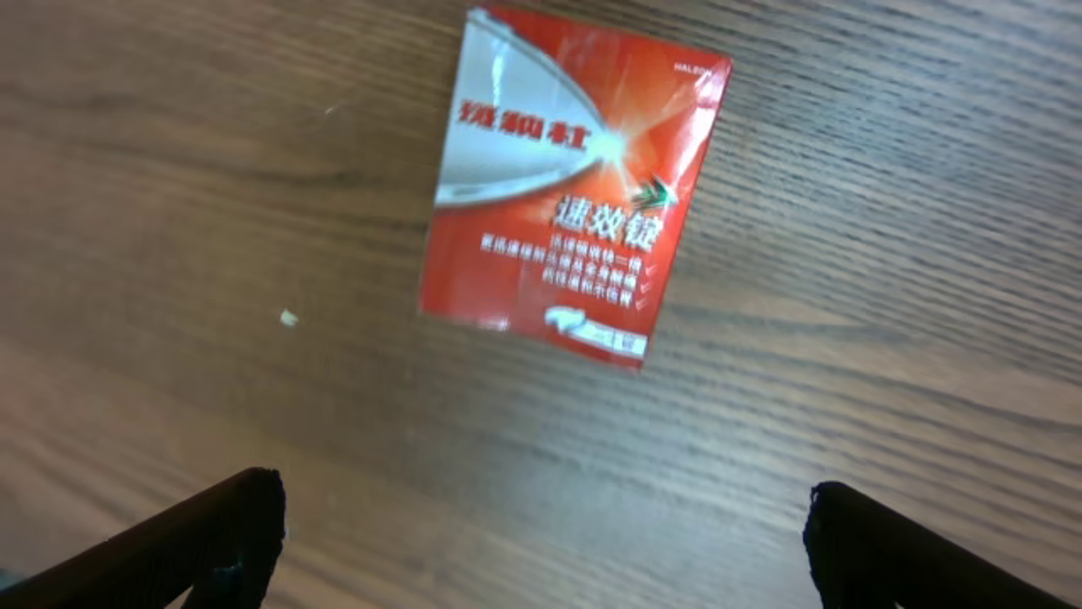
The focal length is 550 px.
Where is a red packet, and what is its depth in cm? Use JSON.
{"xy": [575, 186], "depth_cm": 15.1}
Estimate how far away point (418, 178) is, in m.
0.191
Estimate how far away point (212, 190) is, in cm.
21.0
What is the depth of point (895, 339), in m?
0.172
